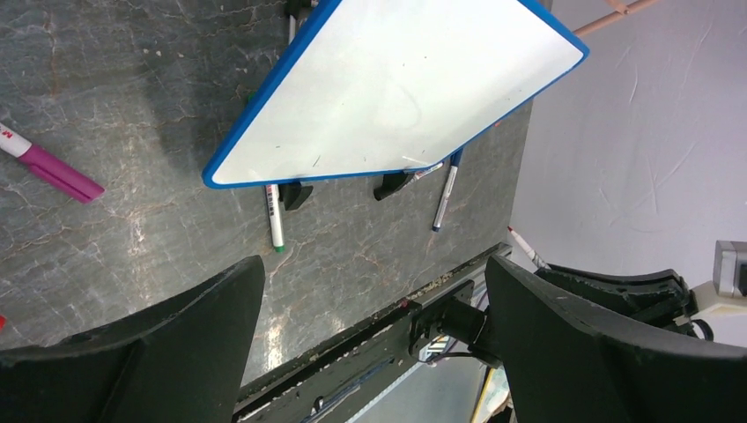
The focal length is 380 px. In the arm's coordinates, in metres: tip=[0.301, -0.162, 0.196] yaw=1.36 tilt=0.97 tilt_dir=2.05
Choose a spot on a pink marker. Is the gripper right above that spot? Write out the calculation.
Pink marker: at (45, 165)
Going straight down, the gripper lands at: (174, 182)
Offset right in the picture ≈ -0.068 m
Offset up in the picture ≈ 0.024 m
Picture right, in the arm's axes = (cos(yaw), sin(yaw)) = (cos(1.36), sin(1.36)) = (0.209, 0.978)
Picture up, in the arm's axes = (-sin(yaw), cos(yaw)) = (-0.978, 0.209)
Move = offset right × picture right + offset up × picture up = -0.068 × (0.209, 0.978) + 0.024 × (-0.978, 0.209) = (-0.038, -0.061) m
Target = tip + move = (0.301, -0.162) + (-0.038, -0.061) = (0.263, -0.223) m
Length of the move = √((-0.038)² + (-0.061)²) = 0.072 m
Lined up (within 0.02 m)? 0.072 ≥ 0.02, so no
